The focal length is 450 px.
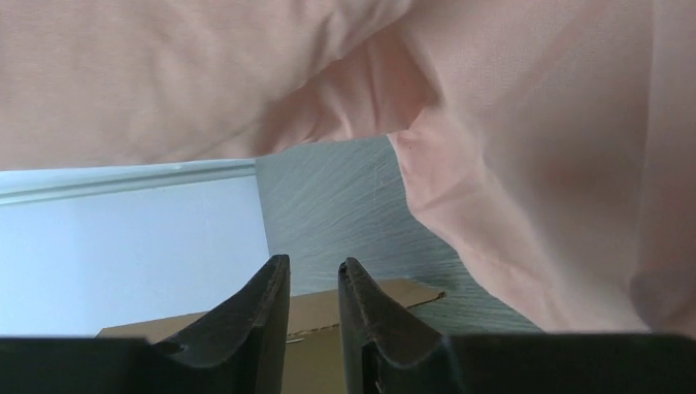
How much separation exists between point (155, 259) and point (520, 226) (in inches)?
32.21

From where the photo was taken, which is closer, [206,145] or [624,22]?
[624,22]

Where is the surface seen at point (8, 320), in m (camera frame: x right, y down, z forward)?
(-0.604, 0.219, 0.744)

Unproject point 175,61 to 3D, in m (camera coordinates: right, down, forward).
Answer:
(-0.047, -0.037, 0.120)

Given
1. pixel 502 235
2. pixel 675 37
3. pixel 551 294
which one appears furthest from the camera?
pixel 502 235

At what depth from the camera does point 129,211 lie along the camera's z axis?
0.844m

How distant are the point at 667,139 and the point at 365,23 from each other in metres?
0.076

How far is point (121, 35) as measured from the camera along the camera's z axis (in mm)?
116

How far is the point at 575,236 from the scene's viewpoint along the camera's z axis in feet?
0.442

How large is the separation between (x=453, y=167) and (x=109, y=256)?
2.641 feet

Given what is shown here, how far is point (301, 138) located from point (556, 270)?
102 mm

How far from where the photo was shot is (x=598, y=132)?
0.121 m

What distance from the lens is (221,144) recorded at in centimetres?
14.7

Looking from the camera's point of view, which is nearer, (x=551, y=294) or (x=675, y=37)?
(x=675, y=37)

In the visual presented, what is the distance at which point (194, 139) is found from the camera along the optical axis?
0.450ft

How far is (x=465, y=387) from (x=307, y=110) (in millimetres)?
142

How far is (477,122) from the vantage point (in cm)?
17.0

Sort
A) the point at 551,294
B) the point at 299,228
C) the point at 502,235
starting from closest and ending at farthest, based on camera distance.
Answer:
1. the point at 551,294
2. the point at 502,235
3. the point at 299,228

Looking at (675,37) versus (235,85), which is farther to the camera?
(235,85)

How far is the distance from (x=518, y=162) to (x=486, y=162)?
2.2 centimetres

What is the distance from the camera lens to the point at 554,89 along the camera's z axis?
12.8cm

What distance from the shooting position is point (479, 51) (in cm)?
15.4

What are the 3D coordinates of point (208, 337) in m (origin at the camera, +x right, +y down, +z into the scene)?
(-0.025, 0.025, 0.076)
